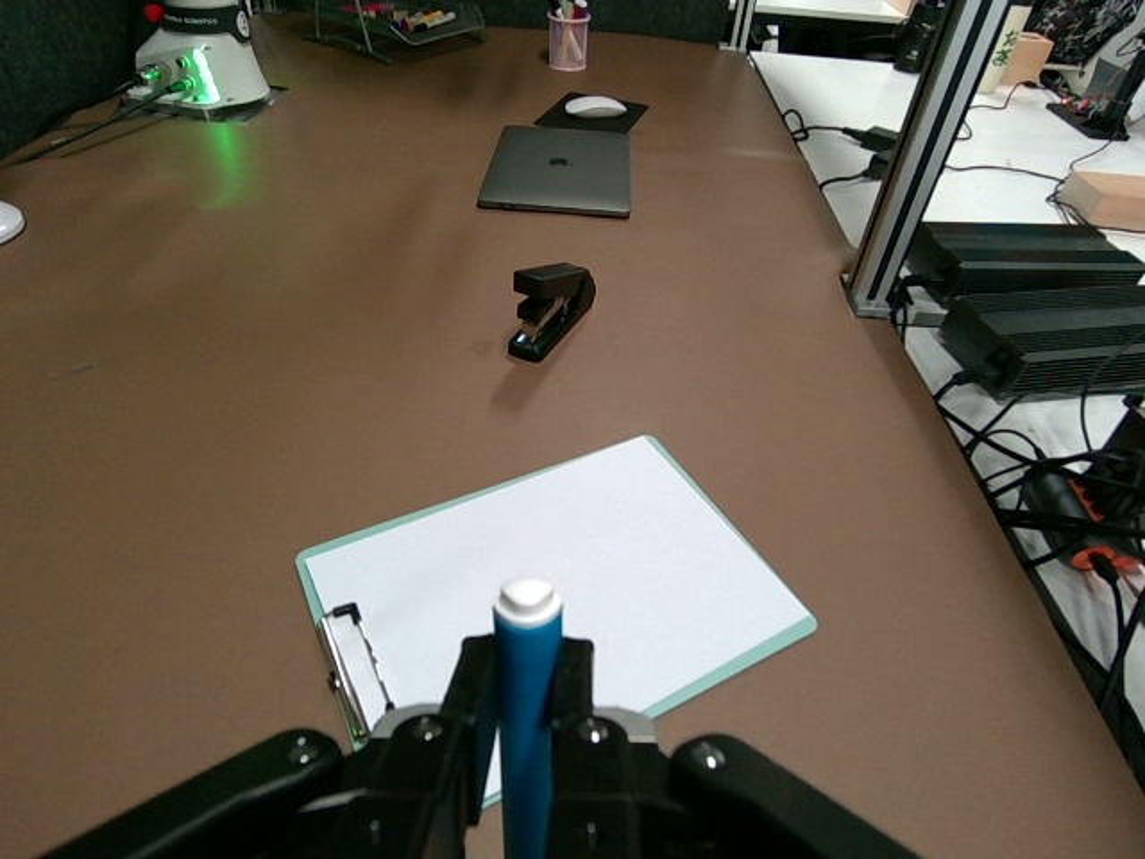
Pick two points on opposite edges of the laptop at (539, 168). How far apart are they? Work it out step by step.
True span ≈ 20.9 cm
Edge pixels: (489, 165), (628, 175)
Span in pixels = √((628 − 489)² + (175 − 165)²) = 139 px
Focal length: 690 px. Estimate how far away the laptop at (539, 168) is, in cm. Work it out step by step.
Depth = focal length × true span ÷ span in pixels = 690 × 20.9 ÷ 139 = 103.7 cm
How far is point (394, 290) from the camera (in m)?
0.776
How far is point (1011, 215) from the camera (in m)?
1.059
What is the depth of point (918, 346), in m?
0.771
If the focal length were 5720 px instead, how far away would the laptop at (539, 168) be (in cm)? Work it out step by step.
Depth = focal length × true span ÷ span in pixels = 5720 × 20.9 ÷ 139 = 860.1 cm
